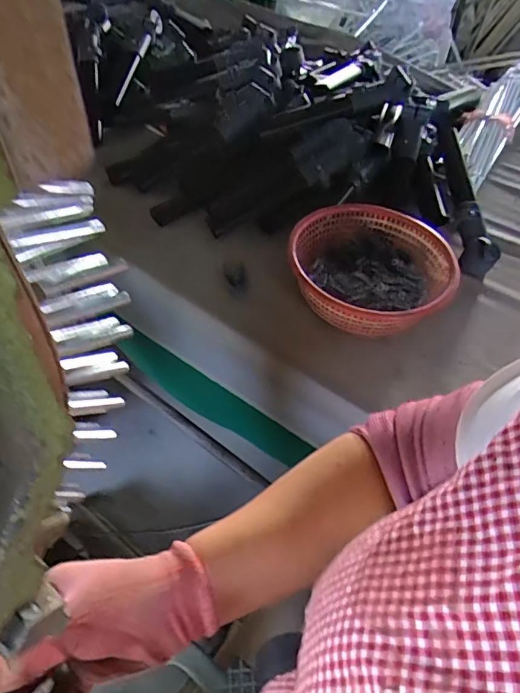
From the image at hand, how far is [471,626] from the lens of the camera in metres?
0.185

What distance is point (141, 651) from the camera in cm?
29.1

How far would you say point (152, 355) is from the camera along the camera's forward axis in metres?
1.105

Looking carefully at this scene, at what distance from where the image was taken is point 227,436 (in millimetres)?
1293

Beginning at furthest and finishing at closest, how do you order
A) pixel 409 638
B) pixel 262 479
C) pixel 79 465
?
pixel 79 465, pixel 262 479, pixel 409 638

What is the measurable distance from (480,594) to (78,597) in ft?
0.732

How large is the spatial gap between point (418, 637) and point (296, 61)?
137.6cm

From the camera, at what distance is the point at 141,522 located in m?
1.441

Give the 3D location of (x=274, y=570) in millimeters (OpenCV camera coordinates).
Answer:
(10, 153, 328)

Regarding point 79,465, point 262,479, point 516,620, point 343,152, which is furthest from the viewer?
point 79,465

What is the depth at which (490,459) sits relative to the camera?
0.729 ft

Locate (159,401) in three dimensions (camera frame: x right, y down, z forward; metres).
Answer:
(-0.292, 0.160, 1.392)

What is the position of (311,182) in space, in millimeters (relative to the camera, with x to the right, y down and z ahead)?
(111, -356, 1046)

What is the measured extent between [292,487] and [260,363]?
0.504m

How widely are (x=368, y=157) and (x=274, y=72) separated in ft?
1.231

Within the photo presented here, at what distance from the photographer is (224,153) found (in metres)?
1.133

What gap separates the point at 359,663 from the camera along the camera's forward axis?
206 mm

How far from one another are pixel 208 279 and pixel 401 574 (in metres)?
0.758

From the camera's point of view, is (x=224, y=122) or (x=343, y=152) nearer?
(x=343, y=152)

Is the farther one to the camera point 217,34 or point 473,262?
point 217,34

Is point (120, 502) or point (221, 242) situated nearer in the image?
point (221, 242)

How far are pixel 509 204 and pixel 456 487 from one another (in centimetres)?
113.8

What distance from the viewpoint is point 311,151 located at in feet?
3.569
